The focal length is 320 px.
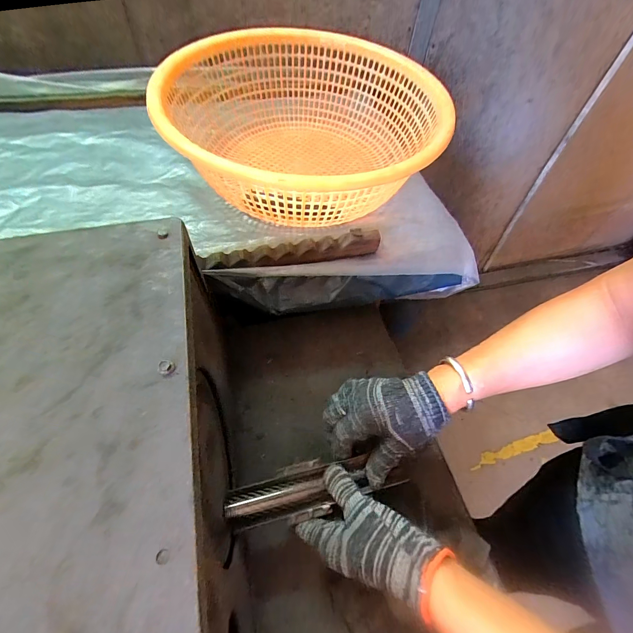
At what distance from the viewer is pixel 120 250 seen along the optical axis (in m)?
0.30

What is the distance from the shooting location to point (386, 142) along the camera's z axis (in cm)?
57.1

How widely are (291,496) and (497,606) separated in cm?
18.1

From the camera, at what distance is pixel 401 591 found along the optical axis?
247 mm

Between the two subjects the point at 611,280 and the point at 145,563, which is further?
the point at 611,280

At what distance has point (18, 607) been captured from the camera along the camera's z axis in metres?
0.16

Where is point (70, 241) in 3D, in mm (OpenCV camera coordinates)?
(-231, -70, 299)

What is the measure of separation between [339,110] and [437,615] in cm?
71.2

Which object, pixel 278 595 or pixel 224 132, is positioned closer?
pixel 278 595

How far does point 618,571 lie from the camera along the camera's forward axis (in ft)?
0.91

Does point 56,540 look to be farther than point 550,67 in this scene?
No

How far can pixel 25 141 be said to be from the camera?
519 millimetres

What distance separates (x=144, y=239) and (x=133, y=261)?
28mm

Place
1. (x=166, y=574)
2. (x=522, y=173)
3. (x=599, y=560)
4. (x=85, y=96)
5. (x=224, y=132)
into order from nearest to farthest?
(x=166, y=574) → (x=599, y=560) → (x=224, y=132) → (x=85, y=96) → (x=522, y=173)

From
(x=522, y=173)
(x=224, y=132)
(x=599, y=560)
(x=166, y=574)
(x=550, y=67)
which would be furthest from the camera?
(x=522, y=173)

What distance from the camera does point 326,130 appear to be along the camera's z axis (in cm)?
61.3

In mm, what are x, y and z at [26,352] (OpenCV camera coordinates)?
(-214, 27, 233)

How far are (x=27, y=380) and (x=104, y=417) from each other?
65mm

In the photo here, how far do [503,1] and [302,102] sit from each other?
55.5 centimetres

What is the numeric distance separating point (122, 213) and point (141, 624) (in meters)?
0.47

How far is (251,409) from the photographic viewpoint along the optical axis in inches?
17.01

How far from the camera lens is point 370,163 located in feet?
1.89

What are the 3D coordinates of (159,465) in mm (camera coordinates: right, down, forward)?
(-98, 93, 198)
